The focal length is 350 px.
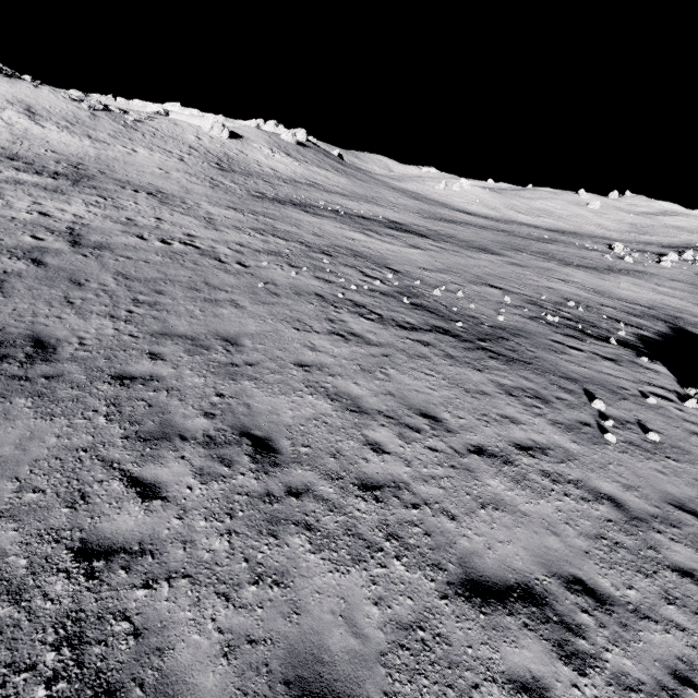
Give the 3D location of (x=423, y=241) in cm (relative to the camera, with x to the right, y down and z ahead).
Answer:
(658, -946, 3073)

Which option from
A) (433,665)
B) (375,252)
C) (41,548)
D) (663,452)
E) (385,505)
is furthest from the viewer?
(375,252)

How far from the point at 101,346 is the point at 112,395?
2.14m

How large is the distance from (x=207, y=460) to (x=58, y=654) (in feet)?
9.37

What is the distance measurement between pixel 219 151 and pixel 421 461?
55901mm

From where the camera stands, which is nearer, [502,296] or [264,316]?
[264,316]

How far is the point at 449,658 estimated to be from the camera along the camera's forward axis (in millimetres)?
4293

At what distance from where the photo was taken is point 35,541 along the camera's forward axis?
178 inches

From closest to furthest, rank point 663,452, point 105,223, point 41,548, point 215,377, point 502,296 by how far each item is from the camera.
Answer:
1. point 41,548
2. point 215,377
3. point 663,452
4. point 105,223
5. point 502,296

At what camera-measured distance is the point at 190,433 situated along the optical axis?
6.64 meters

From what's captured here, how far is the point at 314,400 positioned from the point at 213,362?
9.30 feet

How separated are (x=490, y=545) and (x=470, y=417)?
351 cm

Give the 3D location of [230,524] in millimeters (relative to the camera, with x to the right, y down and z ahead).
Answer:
(-1775, 2625, 5234)

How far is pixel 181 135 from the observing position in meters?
48.7

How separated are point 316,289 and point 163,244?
299 inches

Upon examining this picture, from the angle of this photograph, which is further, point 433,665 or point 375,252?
point 375,252

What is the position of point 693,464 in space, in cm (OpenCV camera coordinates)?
(873, 292, 886)

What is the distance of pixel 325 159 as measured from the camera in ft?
242

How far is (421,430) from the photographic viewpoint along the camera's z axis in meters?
8.05

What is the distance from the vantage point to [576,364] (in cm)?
1313

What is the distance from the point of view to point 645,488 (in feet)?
25.3

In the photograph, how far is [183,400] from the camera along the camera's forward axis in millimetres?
7414

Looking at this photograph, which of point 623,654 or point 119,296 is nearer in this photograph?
point 623,654
